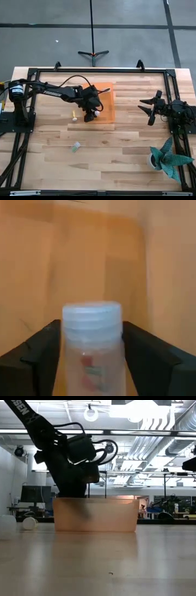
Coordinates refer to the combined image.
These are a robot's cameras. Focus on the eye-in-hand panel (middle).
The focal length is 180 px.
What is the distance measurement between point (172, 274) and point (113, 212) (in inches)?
3.13

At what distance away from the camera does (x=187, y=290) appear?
0.578ft

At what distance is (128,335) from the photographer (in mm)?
93

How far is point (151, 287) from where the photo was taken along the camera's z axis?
6.38 inches

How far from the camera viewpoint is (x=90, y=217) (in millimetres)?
153

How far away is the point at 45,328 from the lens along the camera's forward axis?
3.59 inches

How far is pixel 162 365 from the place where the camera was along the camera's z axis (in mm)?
65

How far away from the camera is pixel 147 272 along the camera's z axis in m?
0.163

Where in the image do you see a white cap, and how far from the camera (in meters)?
(91, 342), 0.093 meters

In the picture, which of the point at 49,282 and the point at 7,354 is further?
the point at 49,282

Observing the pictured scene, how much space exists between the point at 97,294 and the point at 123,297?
0.024 m

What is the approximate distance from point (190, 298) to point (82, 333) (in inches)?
5.01

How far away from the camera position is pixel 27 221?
132 millimetres

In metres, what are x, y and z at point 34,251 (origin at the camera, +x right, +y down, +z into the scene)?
(-0.049, -0.036, 0.130)

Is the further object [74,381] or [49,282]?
[49,282]

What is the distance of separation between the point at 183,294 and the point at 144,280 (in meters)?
0.042

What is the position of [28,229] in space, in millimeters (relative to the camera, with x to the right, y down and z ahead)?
(-54, -54, 132)

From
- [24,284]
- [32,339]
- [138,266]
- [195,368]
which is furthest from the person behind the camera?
[138,266]
